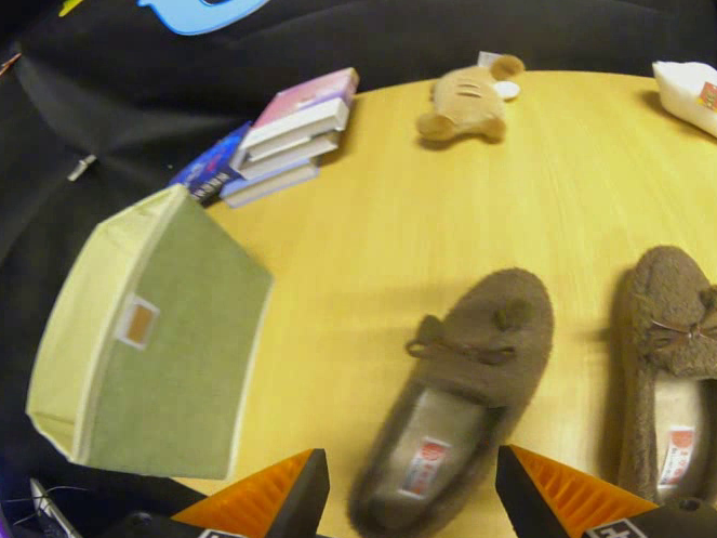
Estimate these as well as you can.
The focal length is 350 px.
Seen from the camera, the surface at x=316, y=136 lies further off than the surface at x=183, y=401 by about 202 millimetres.
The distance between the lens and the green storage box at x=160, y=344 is 262 millimetres.
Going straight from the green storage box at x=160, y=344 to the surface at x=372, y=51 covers 732 millimetres.
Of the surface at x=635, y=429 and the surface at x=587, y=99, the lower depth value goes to the surface at x=635, y=429.
